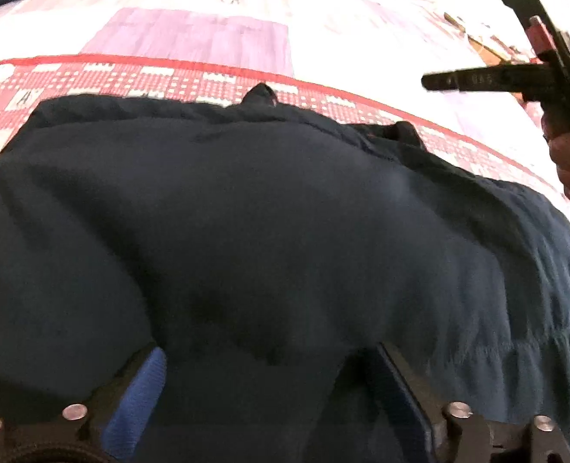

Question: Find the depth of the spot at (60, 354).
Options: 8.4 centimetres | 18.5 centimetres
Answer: 8.4 centimetres

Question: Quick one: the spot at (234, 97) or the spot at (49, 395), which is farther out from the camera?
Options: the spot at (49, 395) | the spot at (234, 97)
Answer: the spot at (234, 97)

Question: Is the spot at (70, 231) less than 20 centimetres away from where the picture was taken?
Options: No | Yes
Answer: Yes

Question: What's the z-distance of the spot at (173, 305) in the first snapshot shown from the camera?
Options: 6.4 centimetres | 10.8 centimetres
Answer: 10.8 centimetres

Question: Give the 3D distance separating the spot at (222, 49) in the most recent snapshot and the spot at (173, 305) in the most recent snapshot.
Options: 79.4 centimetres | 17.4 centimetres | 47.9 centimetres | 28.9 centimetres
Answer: 47.9 centimetres

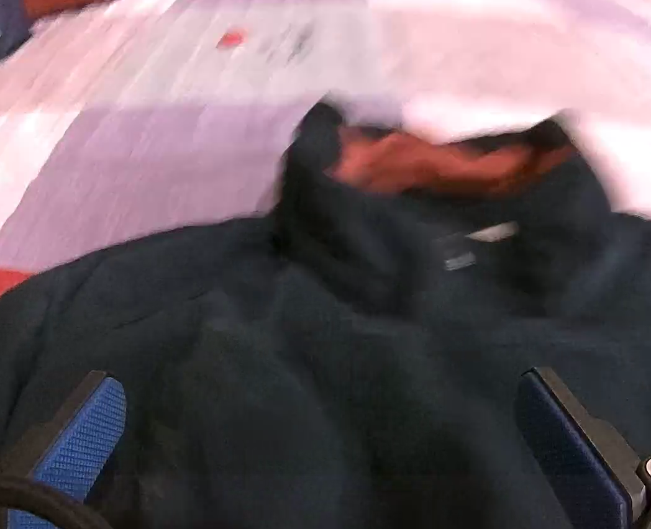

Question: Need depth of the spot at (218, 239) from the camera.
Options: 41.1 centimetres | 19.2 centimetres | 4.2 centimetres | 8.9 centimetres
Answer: 19.2 centimetres

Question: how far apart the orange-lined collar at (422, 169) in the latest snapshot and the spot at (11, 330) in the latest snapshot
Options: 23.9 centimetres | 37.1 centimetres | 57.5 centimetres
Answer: 23.9 centimetres

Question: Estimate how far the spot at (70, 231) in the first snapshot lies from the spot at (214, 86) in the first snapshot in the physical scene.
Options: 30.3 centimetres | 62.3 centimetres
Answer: 30.3 centimetres

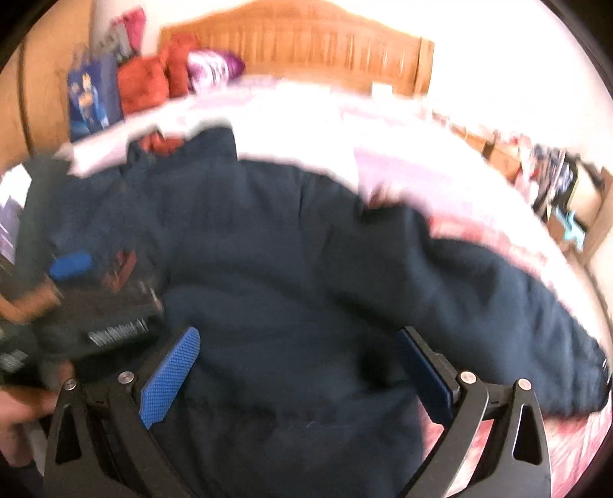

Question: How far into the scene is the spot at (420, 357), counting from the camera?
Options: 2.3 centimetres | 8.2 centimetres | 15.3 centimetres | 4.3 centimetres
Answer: 8.2 centimetres

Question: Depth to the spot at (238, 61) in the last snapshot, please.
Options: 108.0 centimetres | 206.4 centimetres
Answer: 108.0 centimetres

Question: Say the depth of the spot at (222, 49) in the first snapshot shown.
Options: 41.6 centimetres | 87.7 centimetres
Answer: 41.6 centimetres

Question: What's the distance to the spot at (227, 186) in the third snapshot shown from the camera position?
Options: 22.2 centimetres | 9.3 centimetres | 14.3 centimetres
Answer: 22.2 centimetres

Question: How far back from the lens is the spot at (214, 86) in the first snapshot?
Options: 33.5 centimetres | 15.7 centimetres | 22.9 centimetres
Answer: 33.5 centimetres

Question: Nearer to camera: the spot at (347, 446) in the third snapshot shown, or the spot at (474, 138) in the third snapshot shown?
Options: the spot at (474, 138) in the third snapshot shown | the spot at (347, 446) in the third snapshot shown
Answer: the spot at (347, 446) in the third snapshot shown

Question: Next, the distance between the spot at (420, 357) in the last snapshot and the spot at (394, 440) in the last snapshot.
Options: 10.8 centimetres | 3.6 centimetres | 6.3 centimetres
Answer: 6.3 centimetres

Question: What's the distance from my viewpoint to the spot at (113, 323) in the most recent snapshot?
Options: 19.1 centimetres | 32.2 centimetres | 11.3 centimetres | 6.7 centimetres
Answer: 11.3 centimetres

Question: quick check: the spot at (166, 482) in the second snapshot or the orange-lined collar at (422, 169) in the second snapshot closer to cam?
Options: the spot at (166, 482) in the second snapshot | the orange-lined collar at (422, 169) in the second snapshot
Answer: the spot at (166, 482) in the second snapshot

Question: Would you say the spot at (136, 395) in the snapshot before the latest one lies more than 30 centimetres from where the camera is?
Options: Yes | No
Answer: No

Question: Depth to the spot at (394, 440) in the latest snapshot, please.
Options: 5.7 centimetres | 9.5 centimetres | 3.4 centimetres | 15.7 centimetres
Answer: 9.5 centimetres

